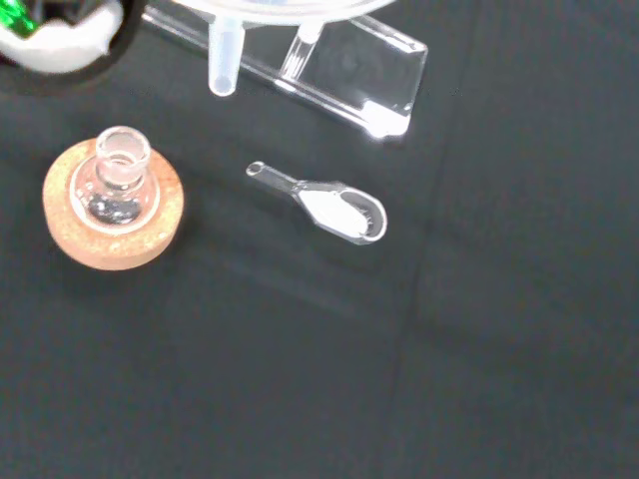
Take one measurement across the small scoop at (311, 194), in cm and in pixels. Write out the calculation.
Real size: about 10.8 cm
Edge pixels: (251, 164), (385, 231)
Size in pixels = sqrt((385 - 251)^2 + (231 - 164)^2) = 150 px
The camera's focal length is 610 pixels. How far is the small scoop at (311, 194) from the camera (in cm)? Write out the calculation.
Distance = focal length * real size / size in pixels = 610 * 10.8 / 150 = 43.9 cm
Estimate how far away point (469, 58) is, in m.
0.551
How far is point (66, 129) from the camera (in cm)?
40.3
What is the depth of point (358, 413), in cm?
40.9
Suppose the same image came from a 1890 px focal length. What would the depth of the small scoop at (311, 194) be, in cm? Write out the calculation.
Distance = focal length * real size / size in pixels = 1890 * 10.8 / 150 = 136.1 cm
